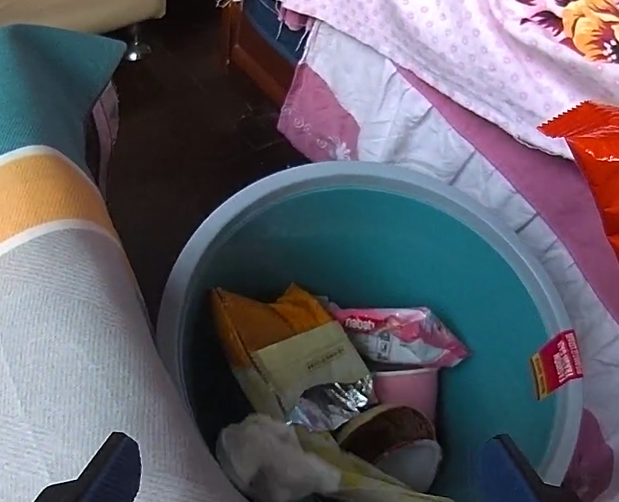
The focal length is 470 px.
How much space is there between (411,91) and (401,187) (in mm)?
145

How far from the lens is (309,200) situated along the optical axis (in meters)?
0.288

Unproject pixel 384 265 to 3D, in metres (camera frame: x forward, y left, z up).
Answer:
(0.346, -0.055, -0.011)

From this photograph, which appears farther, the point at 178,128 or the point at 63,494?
the point at 178,128

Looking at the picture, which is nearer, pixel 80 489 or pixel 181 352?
pixel 80 489

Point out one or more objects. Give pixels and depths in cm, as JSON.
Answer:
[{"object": "round teal bin", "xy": [374, 179], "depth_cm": 29.0}, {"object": "pink floral sheet", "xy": [588, 11], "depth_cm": 24.9}, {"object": "pink wrapper", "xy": [397, 336], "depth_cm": 32.4}, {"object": "yellow packet", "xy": [274, 340], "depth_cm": 26.8}, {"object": "pink cup", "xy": [408, 389], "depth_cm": 34.0}, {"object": "white tissue", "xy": [274, 462], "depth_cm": 20.3}]

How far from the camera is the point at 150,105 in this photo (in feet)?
3.167

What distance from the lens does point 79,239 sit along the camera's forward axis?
0.567 ft

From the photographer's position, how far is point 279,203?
0.907 ft

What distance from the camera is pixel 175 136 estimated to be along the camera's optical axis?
3.034 ft

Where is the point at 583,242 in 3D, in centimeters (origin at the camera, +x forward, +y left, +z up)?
(31.2, -20.5, 1.3)

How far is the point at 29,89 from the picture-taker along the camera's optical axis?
0.221 meters

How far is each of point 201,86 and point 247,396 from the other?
3.018 ft

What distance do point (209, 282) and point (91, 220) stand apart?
0.079m

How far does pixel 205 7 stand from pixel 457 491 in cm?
129.8

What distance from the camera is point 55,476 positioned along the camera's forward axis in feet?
0.395

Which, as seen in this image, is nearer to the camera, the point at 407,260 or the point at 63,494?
the point at 63,494

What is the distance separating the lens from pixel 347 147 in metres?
0.533
